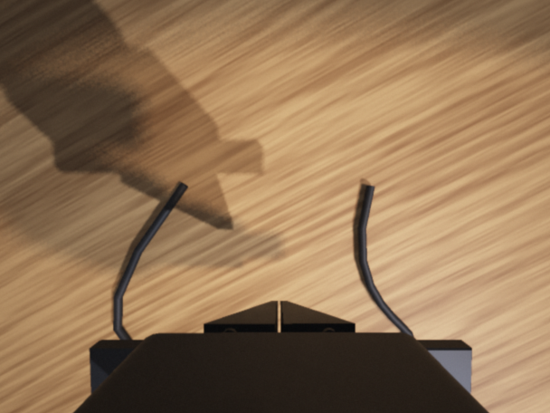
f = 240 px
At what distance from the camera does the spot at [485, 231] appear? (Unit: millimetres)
172 mm

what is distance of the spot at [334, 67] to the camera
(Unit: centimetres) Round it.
17 cm

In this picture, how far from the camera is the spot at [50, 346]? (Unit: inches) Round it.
7 in

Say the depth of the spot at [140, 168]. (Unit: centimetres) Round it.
18 cm

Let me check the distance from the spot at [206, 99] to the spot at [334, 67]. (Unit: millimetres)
93 mm

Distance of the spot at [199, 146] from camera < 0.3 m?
Yes

